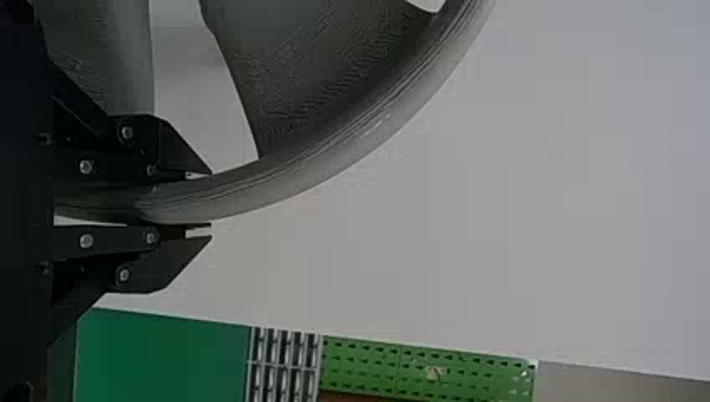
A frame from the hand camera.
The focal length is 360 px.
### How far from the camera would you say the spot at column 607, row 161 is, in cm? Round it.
36

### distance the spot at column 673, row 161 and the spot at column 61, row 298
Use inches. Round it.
19

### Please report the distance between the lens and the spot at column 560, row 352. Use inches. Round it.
15

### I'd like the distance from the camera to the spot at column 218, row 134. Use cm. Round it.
36

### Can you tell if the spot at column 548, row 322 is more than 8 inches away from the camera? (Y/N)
Y

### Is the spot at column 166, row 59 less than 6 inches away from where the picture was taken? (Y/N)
N

